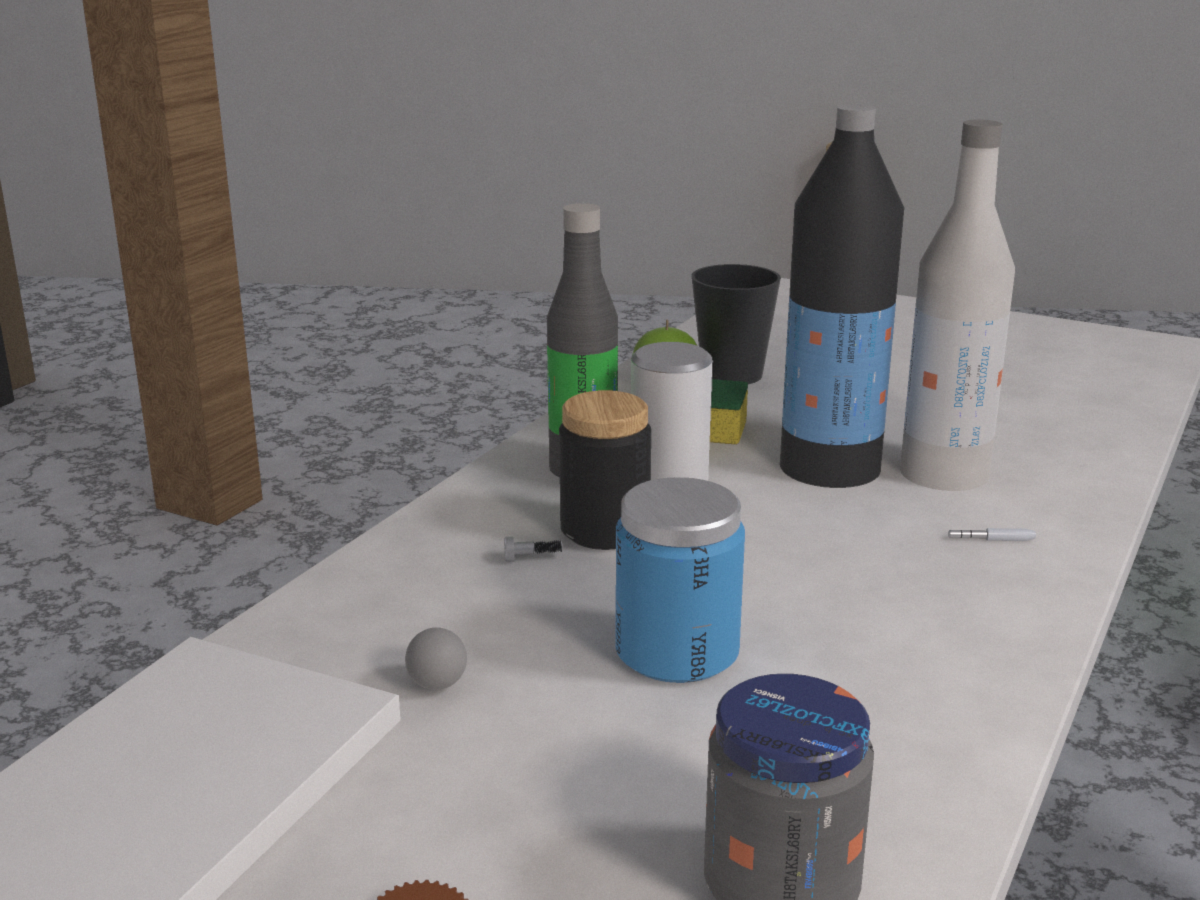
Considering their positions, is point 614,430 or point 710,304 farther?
point 710,304

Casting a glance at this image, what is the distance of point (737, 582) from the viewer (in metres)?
0.884

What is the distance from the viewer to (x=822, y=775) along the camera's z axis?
0.652m

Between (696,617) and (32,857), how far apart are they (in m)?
0.403

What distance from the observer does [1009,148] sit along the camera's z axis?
159.43 inches

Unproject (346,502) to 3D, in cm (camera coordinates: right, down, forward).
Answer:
(-54.9, 11.4, 297.7)

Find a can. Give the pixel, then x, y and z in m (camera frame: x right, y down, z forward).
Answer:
(675, 406), at (0.060, -0.035, 1.101)

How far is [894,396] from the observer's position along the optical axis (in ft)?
4.472

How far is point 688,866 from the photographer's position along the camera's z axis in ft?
2.413

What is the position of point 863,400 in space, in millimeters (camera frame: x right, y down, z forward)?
(218, -41, 1140)

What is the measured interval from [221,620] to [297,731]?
1792mm

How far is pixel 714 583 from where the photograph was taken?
2.842 ft

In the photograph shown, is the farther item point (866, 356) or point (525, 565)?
point (866, 356)

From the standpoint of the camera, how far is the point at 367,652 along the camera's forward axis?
0.931m

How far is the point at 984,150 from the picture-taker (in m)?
1.071

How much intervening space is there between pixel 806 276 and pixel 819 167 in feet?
0.285

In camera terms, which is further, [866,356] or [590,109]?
[590,109]

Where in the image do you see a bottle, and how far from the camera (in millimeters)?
(579, 323), 1126 millimeters

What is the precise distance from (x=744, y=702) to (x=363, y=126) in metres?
3.797
